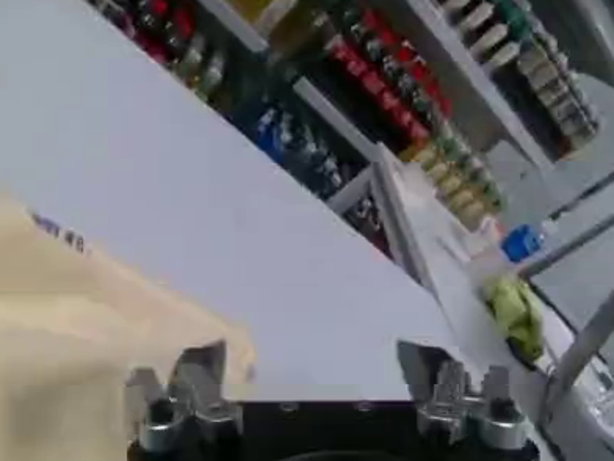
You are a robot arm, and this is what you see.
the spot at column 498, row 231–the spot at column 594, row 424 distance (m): 0.50
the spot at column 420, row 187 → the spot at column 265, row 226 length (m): 0.81
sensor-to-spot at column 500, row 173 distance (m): 1.93
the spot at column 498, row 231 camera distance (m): 1.31
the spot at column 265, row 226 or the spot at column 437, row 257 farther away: spot at column 437, row 257
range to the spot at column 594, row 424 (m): 1.23
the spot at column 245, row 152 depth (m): 0.59
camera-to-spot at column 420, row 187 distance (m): 1.26
